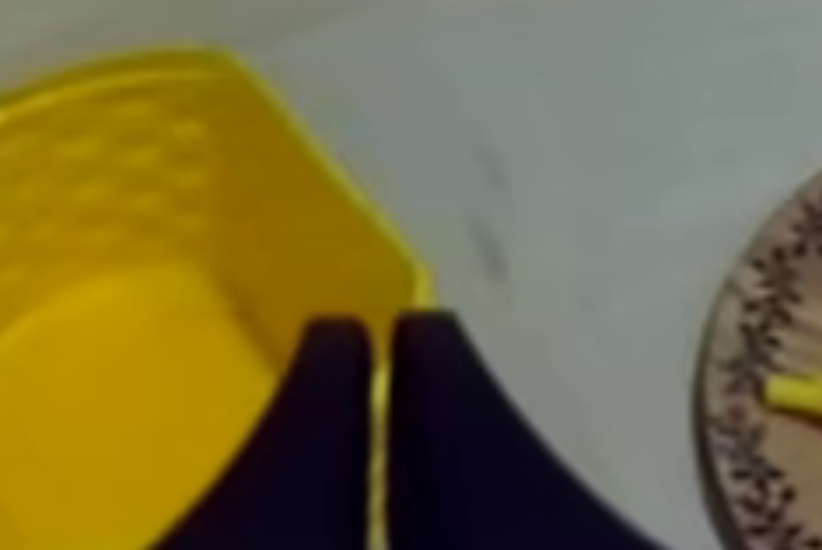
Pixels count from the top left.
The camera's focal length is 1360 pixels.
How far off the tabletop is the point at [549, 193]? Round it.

0 cm.

